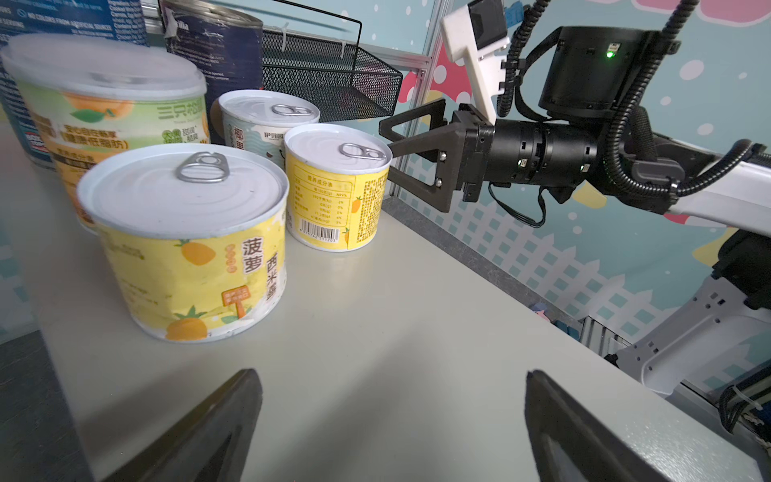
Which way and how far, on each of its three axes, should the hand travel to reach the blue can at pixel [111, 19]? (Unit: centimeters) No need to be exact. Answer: 17 left; 12 up; 14 forward
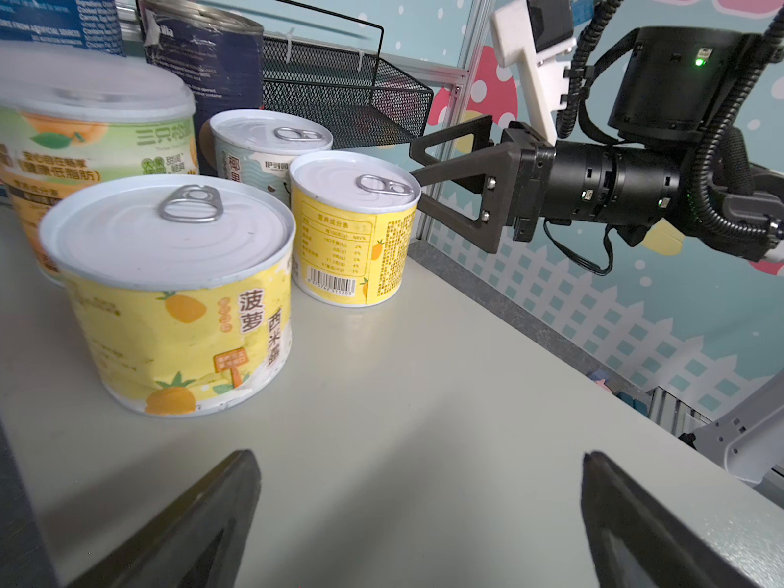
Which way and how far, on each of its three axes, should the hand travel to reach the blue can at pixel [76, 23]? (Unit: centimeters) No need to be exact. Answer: 17 left; 12 up; 14 forward
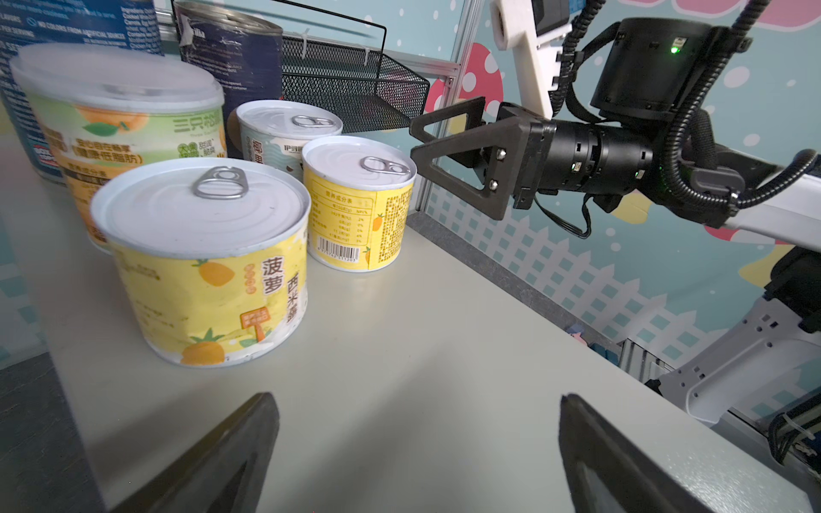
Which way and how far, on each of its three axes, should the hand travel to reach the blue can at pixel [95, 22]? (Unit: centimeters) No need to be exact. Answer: 18 left; 12 up; 13 forward
